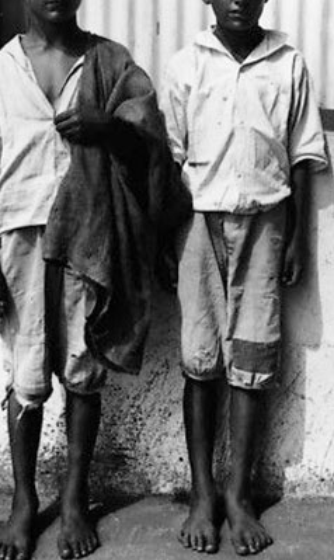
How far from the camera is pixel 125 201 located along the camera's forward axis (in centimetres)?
329

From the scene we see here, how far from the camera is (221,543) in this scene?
3.49 meters

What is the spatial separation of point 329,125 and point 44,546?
1748 mm

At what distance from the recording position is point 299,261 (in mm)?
3607

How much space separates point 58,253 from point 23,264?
176mm

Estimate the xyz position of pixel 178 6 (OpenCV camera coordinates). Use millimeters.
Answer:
(42, -975, 3647)

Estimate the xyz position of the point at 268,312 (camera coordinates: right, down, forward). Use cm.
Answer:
(34, 11, 350)

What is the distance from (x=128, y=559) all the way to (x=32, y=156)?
1.34m

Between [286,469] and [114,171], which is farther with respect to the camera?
[286,469]

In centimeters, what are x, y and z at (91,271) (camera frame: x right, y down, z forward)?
(-23, -3, 323)

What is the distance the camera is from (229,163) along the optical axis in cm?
338

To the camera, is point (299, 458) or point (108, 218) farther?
point (299, 458)

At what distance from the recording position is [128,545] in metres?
3.51

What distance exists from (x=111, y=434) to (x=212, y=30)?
4.90 ft

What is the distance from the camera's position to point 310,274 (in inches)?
146

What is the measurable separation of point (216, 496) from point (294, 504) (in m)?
0.33

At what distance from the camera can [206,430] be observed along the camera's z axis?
11.8ft

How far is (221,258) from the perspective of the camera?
3.50m

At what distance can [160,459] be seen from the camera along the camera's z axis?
3847mm

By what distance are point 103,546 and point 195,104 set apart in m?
1.50
